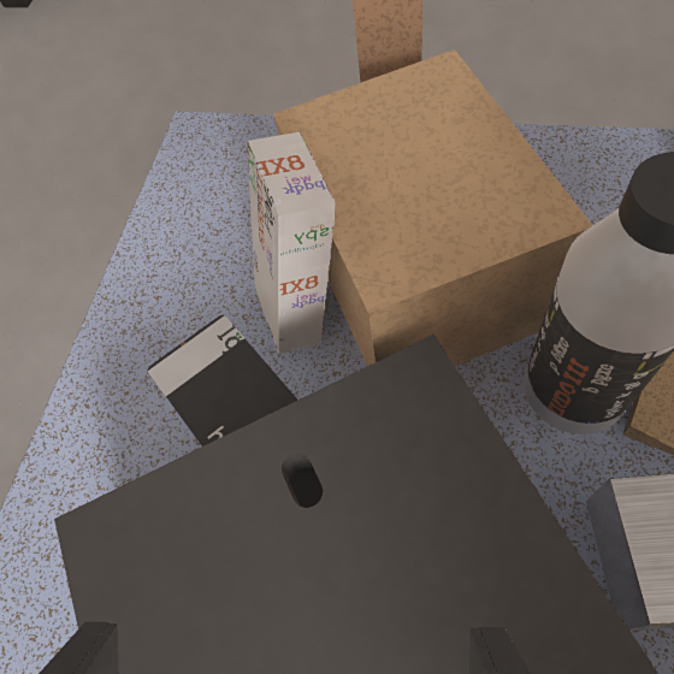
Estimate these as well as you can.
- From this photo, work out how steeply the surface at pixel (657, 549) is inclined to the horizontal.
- 0°
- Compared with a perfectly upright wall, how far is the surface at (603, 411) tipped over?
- 0°
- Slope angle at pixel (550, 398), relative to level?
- 90°
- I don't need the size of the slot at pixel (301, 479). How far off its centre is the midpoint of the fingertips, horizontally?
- 6.3 centimetres
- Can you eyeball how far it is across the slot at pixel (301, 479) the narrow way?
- 1.2 centimetres
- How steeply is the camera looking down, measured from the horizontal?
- 60°
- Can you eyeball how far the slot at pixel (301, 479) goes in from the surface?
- 2.1 centimetres
